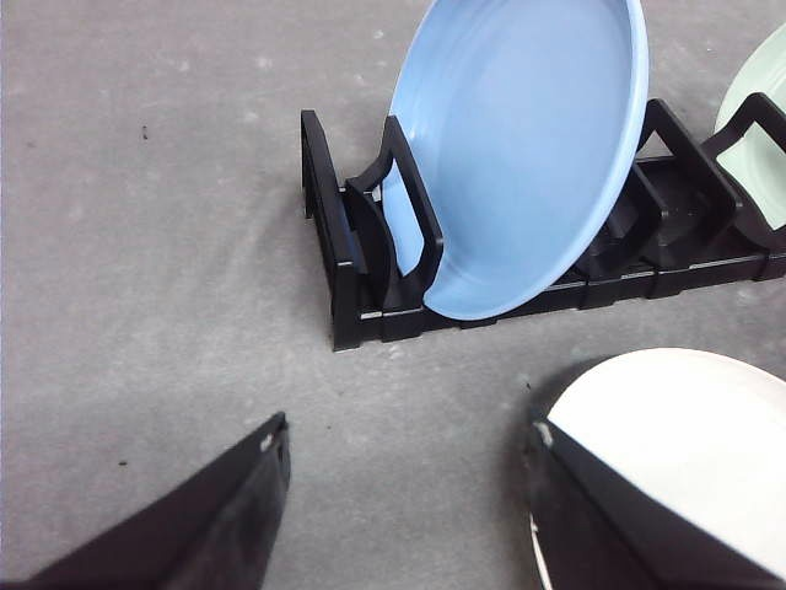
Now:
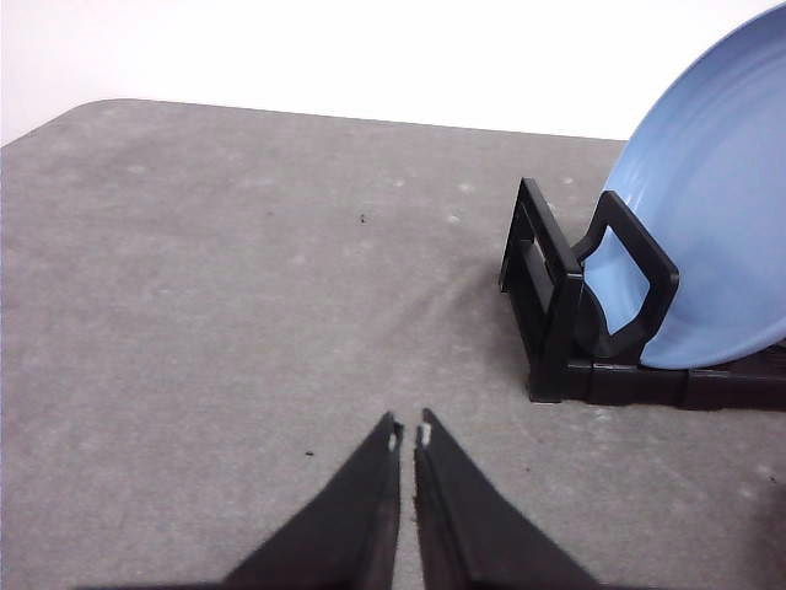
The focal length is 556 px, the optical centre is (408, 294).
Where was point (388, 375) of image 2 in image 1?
[194, 352]
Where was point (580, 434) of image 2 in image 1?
[375, 377]
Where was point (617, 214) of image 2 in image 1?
[398, 154]
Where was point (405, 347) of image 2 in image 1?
[209, 313]
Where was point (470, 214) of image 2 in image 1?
[271, 106]
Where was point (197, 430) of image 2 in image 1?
[4, 464]
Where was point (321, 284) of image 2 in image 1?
[107, 245]
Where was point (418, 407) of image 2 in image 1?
[226, 384]
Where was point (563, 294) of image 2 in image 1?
[339, 274]
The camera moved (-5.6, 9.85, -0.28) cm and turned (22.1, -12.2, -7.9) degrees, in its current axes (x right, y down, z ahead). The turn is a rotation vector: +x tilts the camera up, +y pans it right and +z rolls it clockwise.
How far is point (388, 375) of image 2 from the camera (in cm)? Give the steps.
Same point in image 1: (194, 352)
Lens distortion: small
With the camera's turn undone = (194, 352) rotated by (-22.1, 12.2, 7.9) degrees = (285, 554)
Shift in y = 554 - 375 = 179 px
Pixels from centre = 554 - 294 = 260 px
Depth = (focal length * move down - pixels from centre * move ahead) / shift = (556 * 9.85 - 260 * (-0.28)) / 179 = (5476.6 - (-72.8)) / 179 = 5549.4 / 179 = 31.0 cm
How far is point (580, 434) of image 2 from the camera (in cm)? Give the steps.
Same point in image 1: (375, 377)
Lens distortion: small
With the camera's turn undone = (375, 377) rotated by (-22.1, 12.2, 7.9) degrees = (470, 627)
Shift in y = 627 - 434 = 193 px
Pixels from centre = 627 - 294 = 333 px
Depth = (focal length * move down - pixels from centre * move ahead) / shift = (556 * 9.85 - 333 * (-0.28)) / 193 = (5476.6 - (-93.24)) / 193 = 5569.84 / 193 = 28.9 cm
